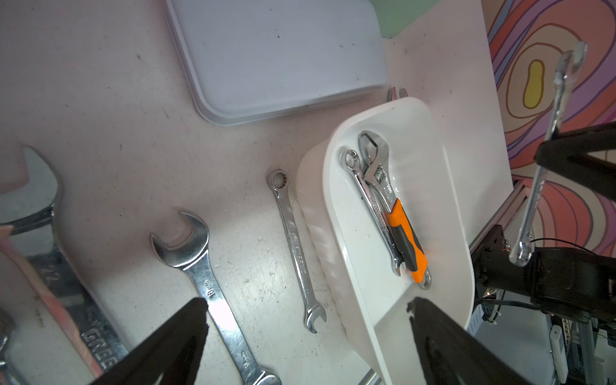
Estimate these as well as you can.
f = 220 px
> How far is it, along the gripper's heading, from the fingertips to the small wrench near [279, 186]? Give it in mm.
about 112 millimeters
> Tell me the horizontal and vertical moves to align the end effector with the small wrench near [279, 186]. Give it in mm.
left 26 millimeters; up 3 millimeters
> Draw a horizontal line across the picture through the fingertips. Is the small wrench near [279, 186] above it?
yes
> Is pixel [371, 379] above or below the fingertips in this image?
below
